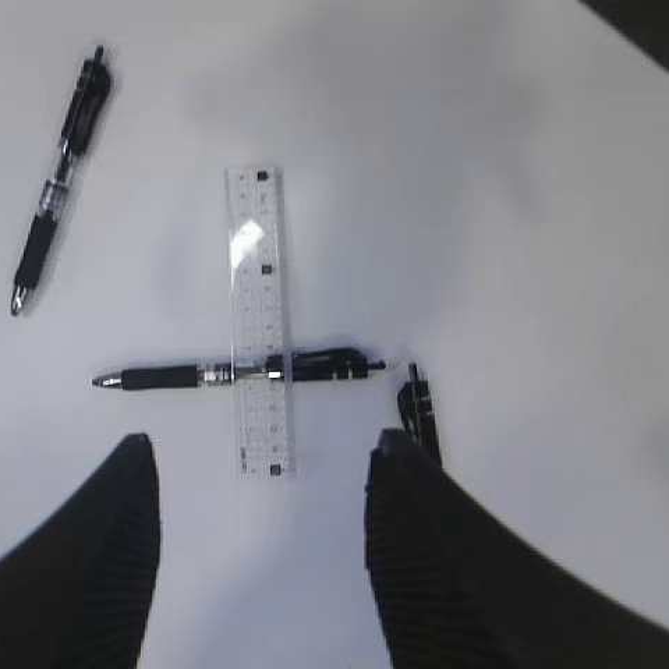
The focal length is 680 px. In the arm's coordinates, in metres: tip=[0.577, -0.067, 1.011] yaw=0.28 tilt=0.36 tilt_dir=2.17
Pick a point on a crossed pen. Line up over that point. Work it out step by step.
Crossed pen: at (234, 372)
Spot straight below the gripper: (302, 320)
Offset right in the image ≈ -0.034 m
Offset up in the image ≈ -0.025 m
Image right, in the arm's axes = (cos(yaw), sin(yaw)) = (cos(0.28), sin(0.28)) = (0.961, 0.276)
Image up, in the arm's axes = (-sin(yaw), cos(yaw)) = (-0.276, 0.961)
Move = offset right · image right + offset up · image up = -0.034 · (0.961, 0.276) + (-0.025) · (-0.276, 0.961) = (-0.026, -0.033) m
Goal = tip + move = (0.577, -0.067) + (-0.026, -0.033) = (0.551, -0.100) m
Length of the move = √((-0.026)² + (-0.033)²) = 0.042 m
Lined up already (within 0.02 m)? 0.042 ≥ 0.02, so no
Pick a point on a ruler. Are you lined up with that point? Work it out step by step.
Ruler: at (259, 321)
Spot straight below the gripper: (302, 320)
Offset right in the image ≈ -0.022 m
Offset up in the image ≈ 0.000 m
Image right, in the arm's axes = (cos(yaw), sin(yaw)) = (cos(0.28), sin(0.28)) = (0.961, 0.276)
Image up, in the arm's axes = (-sin(yaw), cos(yaw)) = (-0.276, 0.961)
Move = offset right · image right + offset up · image up = -0.022 · (0.961, 0.276) + 0.000 · (-0.276, 0.961) = (-0.021, -0.006) m
Goal = tip + move = (0.577, -0.067) + (-0.021, -0.006) = (0.556, -0.073) m
Length of the move = √((-0.021)² + (-0.006)²) = 0.022 m
Lined up (within 0.02 m)? 0.022 ≥ 0.02, so no
